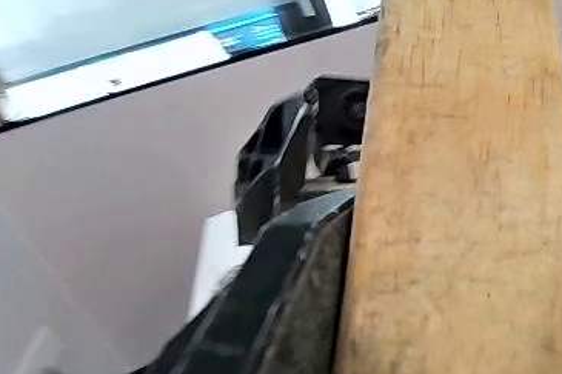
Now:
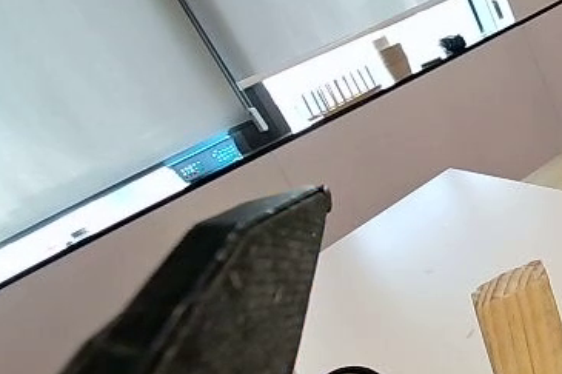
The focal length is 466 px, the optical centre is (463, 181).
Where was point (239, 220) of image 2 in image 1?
on the gripper
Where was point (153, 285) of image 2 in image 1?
on the gripper
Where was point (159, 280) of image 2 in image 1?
on the gripper
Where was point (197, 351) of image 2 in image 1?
on the gripper
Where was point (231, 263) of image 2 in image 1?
on the gripper
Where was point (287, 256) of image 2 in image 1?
on the gripper
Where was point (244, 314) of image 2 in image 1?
on the gripper
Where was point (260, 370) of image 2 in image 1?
on the gripper
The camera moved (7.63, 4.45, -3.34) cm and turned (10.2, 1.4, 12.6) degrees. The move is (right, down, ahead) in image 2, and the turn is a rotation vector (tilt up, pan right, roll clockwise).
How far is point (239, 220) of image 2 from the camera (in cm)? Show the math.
Same point in image 1: it moves with the camera, so can't triangulate
Depth by eye ≈ 7.2 cm
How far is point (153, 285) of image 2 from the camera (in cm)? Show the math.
Same point in image 1: it moves with the camera, so can't triangulate
Depth by eye ≈ 6.3 cm
